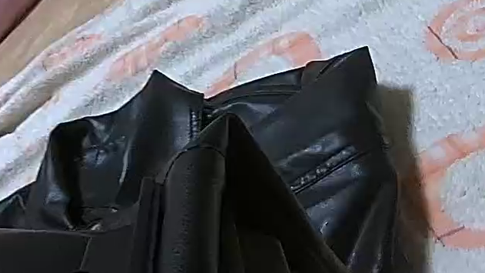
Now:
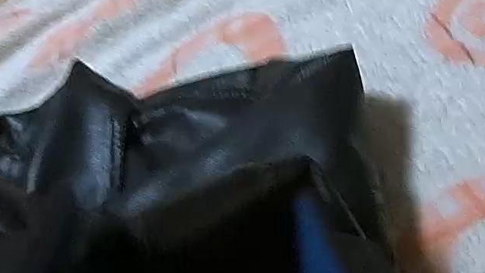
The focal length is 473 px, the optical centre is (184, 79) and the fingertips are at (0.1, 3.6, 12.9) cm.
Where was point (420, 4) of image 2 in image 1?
[420, 20]
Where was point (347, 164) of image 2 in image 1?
[366, 123]
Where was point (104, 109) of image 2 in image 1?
[185, 106]
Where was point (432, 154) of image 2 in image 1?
[426, 120]
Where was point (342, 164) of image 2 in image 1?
[362, 122]
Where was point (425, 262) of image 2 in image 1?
[422, 190]
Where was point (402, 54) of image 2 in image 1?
[406, 56]
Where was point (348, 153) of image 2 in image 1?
[367, 115]
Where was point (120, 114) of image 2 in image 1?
[197, 109]
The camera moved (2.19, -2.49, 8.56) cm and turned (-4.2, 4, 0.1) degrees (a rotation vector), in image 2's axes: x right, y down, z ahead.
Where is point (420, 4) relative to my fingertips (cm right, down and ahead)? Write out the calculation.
In image 1: (420, 20)
Lens distortion: too large to triangulate
Depth ≈ 21.6 cm
Right of the camera ≈ 11.9 cm
Down from the camera ≈ -3.8 cm
From the fingertips = (right, down, depth) - fingertips = (11.9, -3.8, 21.6) - (0.1, 3.6, 12.9) = (11.8, -7.4, 8.7) cm
Between the fingers? no
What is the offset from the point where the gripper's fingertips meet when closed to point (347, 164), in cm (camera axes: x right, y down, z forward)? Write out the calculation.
In image 1: (366, 123)
Lens distortion: large, but it mostly cancels out here
Corrected for the turn = (366, 123) rotated by (4.2, -4, -0.1) degrees = (328, 87)
Disparity in y = 87 - 164 = -77 px
Pixels from centre = 87 - 79 = 8 px
Depth = (focal length · move down - pixels from centre · move ahead) / disparity = (473 · (-2.49) - 8 · 8.56) / (-77) = (-1177.77 - 68.48) / (-77) = -1246.25 / (-77) = 16.2 cm
Right of the camera ≈ 5.9 cm
Down from the camera ≈ 3.0 cm
From the fingertips = (right, down, depth) - fingertips = (5.9, 3.0, 16.2) - (0.1, 3.6, 12.9) = (5.8, -0.6, 3.3) cm
Between the fingers? no
